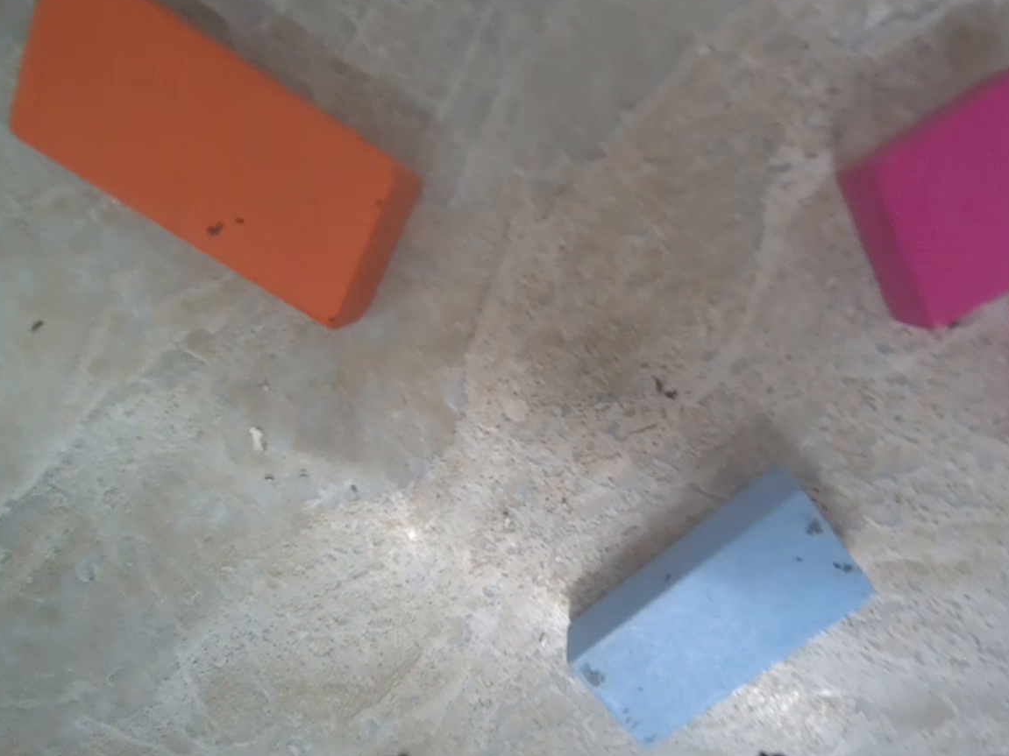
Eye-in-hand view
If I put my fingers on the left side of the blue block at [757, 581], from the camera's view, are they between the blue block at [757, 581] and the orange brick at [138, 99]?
Yes.
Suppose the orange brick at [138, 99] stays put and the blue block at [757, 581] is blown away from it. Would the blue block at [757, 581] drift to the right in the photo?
Yes.
